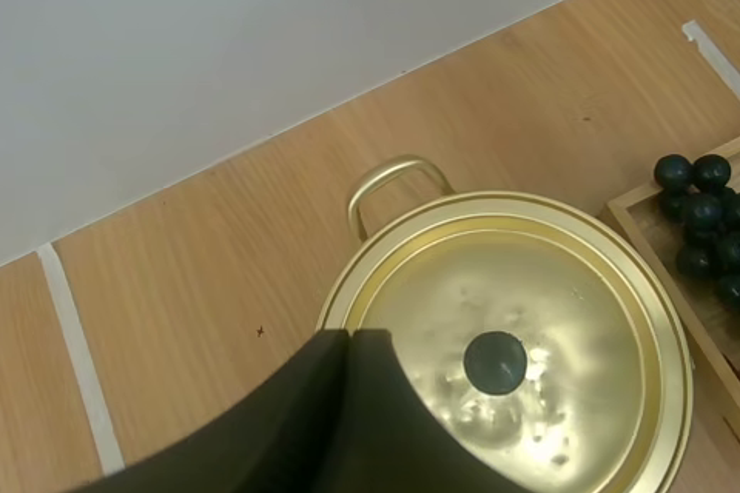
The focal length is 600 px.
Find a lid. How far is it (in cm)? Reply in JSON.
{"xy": [538, 336], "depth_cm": 27.5}
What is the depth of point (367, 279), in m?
0.290
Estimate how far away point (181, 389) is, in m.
0.352
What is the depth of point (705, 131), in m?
0.383
